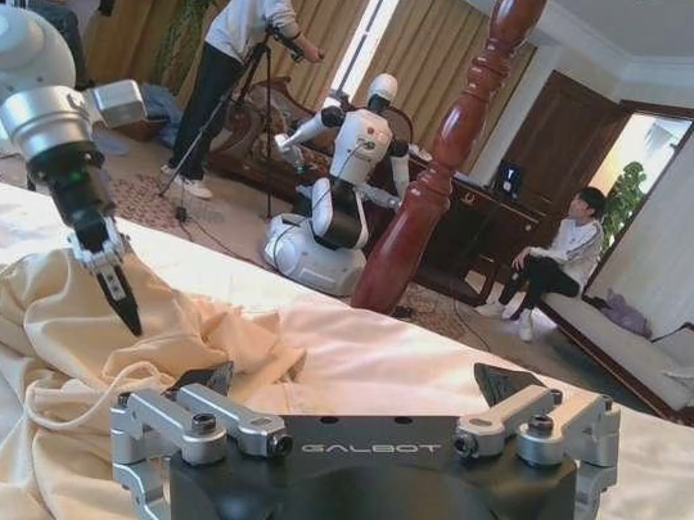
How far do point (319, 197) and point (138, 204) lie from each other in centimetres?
92.4

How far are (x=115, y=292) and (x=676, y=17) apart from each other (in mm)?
4447

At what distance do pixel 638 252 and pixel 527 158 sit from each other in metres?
1.29

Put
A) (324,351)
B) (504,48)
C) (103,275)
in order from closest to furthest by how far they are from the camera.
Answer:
(103,275) < (324,351) < (504,48)

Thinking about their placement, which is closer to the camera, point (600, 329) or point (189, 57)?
point (600, 329)

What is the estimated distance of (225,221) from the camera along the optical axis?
2.93m

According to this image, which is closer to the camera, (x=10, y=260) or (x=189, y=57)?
(x=10, y=260)

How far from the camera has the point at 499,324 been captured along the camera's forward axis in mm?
3690

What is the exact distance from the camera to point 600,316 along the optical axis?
3.57m

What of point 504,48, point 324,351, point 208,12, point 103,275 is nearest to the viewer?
point 103,275

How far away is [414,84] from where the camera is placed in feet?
16.66

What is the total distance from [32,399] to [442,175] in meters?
0.78

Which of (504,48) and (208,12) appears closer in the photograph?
(504,48)

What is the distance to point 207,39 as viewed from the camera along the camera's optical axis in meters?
2.90

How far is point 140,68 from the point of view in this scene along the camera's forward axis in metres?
4.49

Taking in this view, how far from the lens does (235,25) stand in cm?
283.2

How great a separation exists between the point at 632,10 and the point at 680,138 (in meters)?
1.08

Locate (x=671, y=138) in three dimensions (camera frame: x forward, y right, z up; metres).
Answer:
(4.241, 2.702, 1.019)

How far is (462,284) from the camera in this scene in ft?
12.82

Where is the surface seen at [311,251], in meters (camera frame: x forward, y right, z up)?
(2.521, -0.178, 0.046)

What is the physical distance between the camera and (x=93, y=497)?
12.19 inches

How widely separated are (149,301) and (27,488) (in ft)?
0.60

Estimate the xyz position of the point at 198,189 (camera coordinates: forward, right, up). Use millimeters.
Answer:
(3089, -921, 440)
